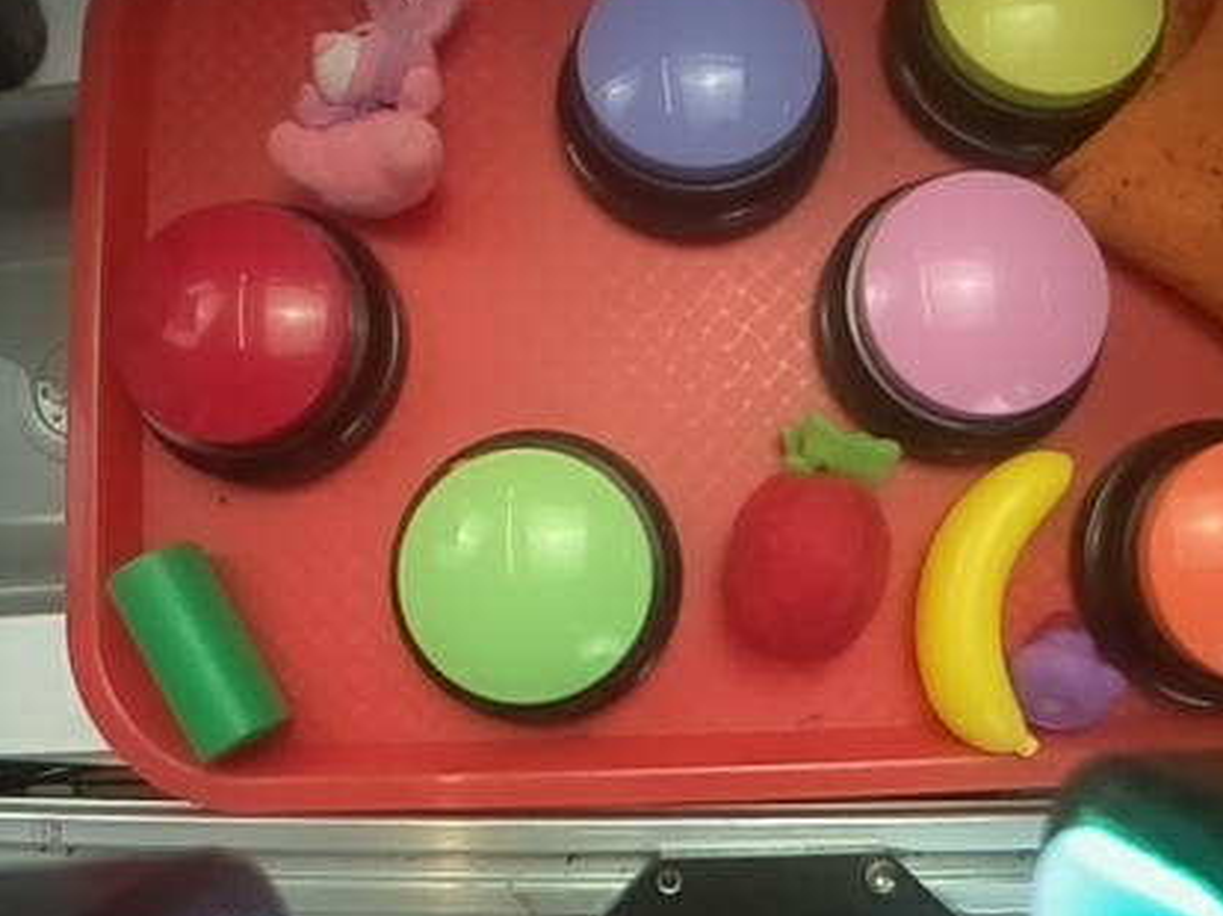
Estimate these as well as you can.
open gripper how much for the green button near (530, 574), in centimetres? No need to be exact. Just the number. 8
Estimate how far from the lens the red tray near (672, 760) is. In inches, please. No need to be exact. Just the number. 11
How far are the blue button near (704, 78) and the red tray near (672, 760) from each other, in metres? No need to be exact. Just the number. 0.20
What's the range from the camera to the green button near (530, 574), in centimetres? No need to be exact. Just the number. 27
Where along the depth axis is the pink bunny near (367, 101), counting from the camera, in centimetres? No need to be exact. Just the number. 29
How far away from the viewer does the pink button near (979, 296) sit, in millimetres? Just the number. 281
